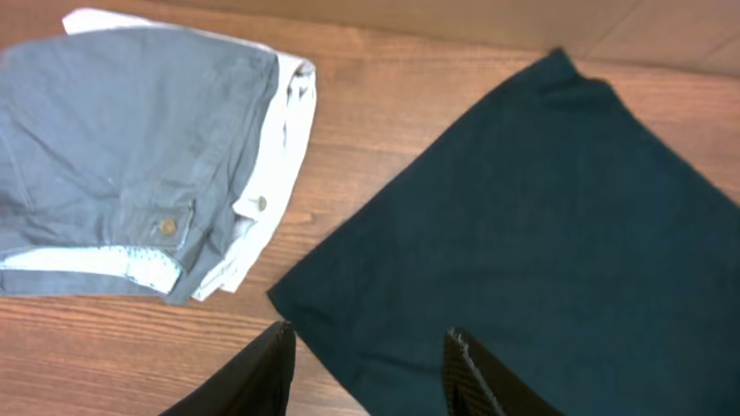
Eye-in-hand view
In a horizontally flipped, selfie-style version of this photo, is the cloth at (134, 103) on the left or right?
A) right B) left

A) right

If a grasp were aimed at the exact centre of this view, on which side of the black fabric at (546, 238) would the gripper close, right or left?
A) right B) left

B) left

